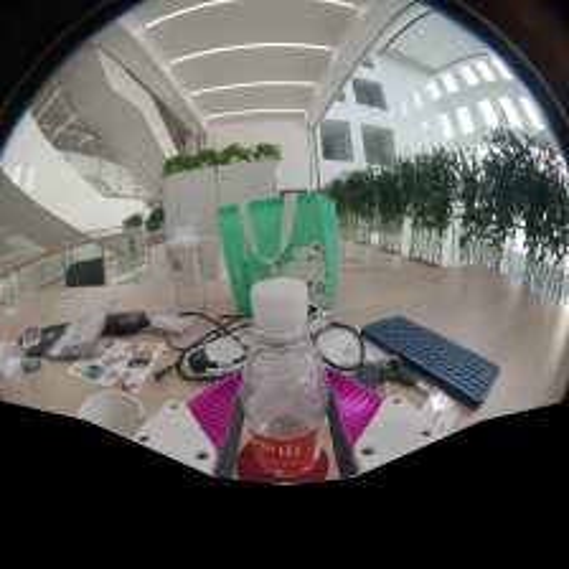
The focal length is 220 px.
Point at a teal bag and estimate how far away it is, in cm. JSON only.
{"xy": [293, 234], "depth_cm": 44.6}
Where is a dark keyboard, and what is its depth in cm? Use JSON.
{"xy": [463, 374], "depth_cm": 21.6}
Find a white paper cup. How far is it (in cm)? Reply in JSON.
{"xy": [120, 412], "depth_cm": 18.9}
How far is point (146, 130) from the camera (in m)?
3.913
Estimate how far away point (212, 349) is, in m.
0.355
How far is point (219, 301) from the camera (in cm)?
60.3
